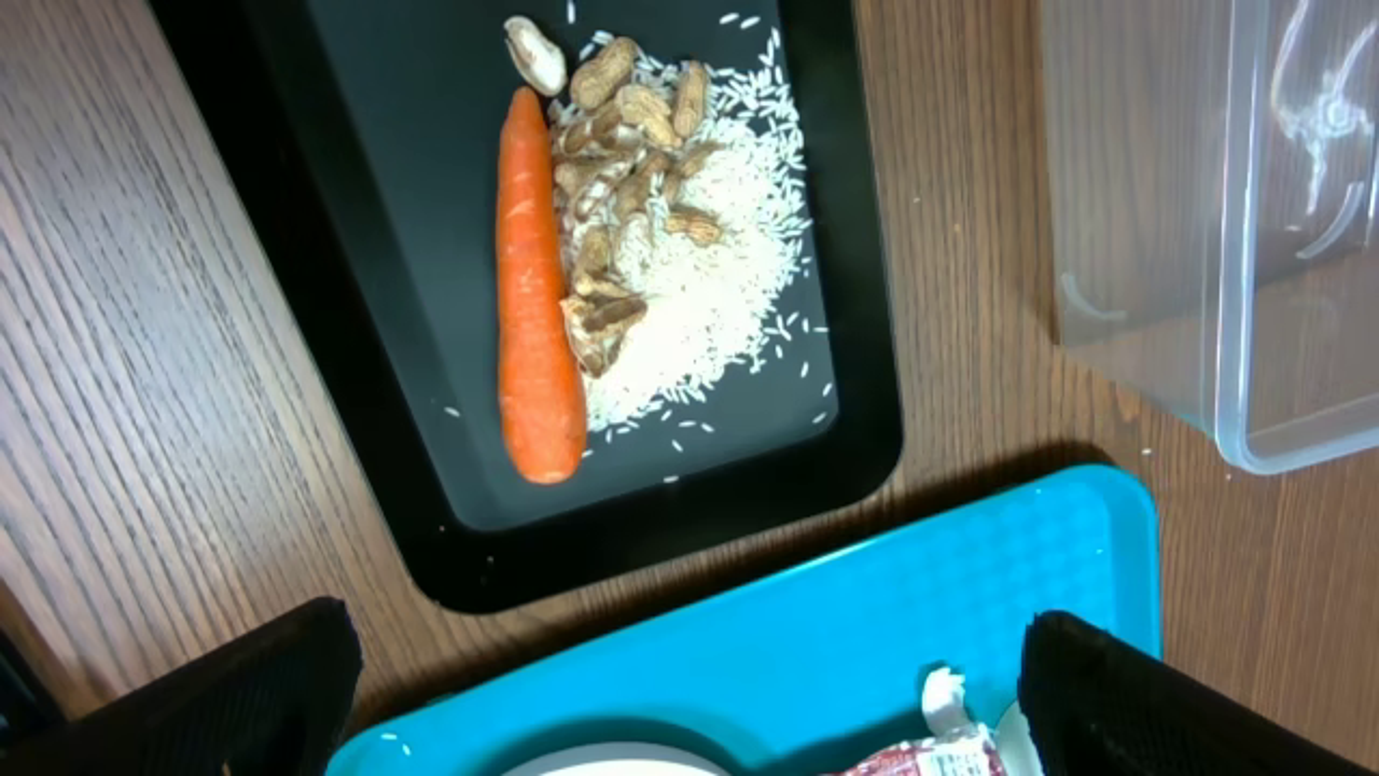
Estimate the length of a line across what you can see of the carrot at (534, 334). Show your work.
True size ~ 13.0 cm
Edges: (511, 101), (549, 482)
Size in the image = sqrt((549 - 511)**2 + (482 - 101)**2) = 383 px
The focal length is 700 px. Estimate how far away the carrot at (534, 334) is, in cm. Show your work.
Depth = focal length * true size / size in the image = 700 * 13.0 / 383 = 23.8 cm
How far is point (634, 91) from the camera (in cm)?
22.9
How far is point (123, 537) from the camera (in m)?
0.26
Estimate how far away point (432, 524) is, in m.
0.27
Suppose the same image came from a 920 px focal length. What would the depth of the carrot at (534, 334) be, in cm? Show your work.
Depth = focal length * true size / size in the image = 920 * 13.0 / 383 = 31.2 cm
